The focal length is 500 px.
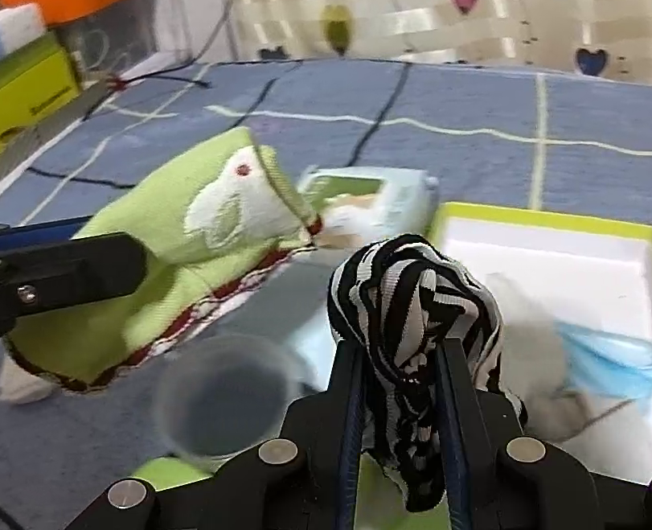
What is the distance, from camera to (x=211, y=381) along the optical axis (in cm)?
23.0

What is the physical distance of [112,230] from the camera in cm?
14.5

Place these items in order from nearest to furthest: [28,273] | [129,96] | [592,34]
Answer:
[28,273]
[592,34]
[129,96]

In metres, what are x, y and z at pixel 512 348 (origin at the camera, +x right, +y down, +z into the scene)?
(0.084, 0.039, 0.212)

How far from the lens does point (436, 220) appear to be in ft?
1.06

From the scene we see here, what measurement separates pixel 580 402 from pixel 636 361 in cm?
4.9

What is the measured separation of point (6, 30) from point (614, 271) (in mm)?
811

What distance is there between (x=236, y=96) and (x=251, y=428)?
48.2cm

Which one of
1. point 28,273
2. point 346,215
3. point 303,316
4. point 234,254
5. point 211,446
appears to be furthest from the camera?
point 346,215

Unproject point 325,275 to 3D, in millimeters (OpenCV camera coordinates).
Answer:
(0, 5, 251)

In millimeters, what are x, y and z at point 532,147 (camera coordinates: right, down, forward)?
(192, -109, 423)

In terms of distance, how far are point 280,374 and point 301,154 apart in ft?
0.96

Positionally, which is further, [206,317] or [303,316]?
[303,316]

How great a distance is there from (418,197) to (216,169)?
0.632 feet

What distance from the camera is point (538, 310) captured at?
21.9cm

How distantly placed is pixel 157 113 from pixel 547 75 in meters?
0.50

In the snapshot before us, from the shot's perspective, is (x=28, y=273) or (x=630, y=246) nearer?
(x=28, y=273)

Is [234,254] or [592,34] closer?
[234,254]

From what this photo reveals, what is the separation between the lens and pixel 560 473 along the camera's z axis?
2.72 inches

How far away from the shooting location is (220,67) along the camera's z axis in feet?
2.28

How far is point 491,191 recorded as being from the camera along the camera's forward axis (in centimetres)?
38.1

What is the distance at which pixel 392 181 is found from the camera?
0.31 meters

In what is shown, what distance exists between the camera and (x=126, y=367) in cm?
16.0
